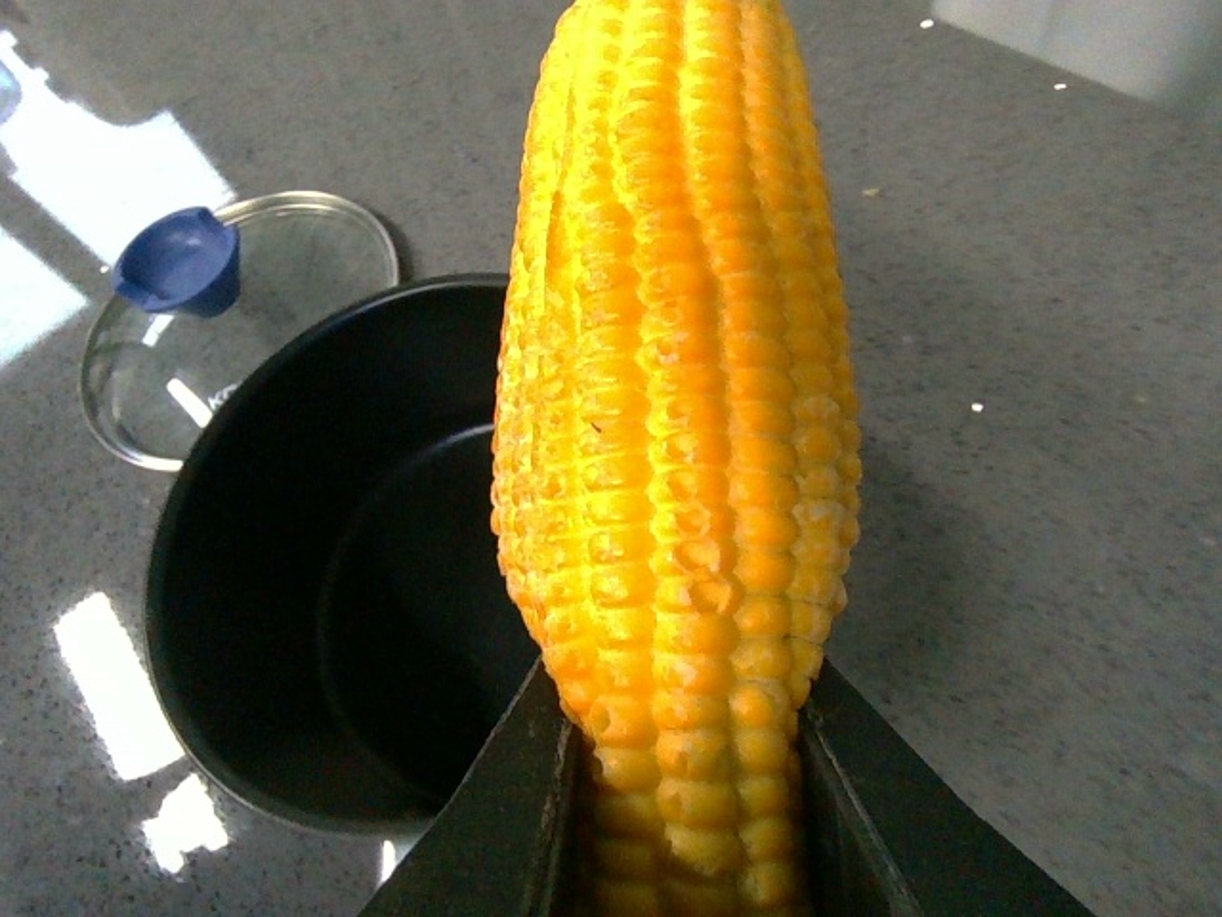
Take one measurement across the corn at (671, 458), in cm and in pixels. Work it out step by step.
Physical size ≈ 4.4 cm
Edge pixels: (493, 458), (860, 458)
Size in pixels = 860 - 493 = 367 px
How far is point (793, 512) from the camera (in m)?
0.08
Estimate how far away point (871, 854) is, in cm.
6.4
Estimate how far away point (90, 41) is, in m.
0.56
